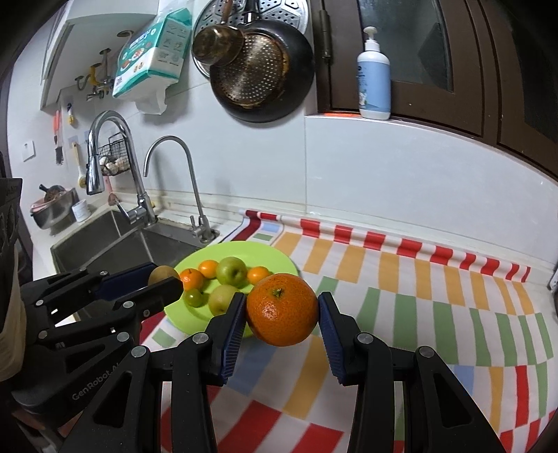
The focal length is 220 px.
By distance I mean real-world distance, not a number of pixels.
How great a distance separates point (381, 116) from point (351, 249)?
0.261 m

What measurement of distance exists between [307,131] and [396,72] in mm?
235

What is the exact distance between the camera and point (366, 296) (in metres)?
0.307

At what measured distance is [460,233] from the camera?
321 mm

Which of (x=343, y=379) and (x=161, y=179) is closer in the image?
(x=343, y=379)

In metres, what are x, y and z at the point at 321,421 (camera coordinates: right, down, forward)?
(0.040, 0.186, 0.160)

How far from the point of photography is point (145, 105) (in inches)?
16.49

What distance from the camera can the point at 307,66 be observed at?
0.278 meters

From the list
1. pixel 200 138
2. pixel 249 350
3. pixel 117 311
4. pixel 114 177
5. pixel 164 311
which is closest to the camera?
pixel 117 311

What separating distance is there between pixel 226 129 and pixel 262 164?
0.122m

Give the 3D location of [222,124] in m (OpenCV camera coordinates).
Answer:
(-0.136, -0.264, 0.426)

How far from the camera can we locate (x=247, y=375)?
21.1cm

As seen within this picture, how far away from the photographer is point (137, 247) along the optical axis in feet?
1.642

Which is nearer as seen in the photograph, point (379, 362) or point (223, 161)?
point (379, 362)

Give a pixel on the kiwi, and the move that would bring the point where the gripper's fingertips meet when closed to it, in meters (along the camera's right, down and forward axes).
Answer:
[163,274], offset (-0.090, -0.010, 0.012)

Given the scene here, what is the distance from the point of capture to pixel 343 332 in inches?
3.22

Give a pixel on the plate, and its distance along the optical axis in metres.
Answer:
(276, 256), 0.376 metres

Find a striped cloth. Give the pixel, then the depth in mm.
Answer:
[419,314], 261 mm

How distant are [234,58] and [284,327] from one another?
1.394 ft

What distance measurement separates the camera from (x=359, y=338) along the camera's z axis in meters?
0.075
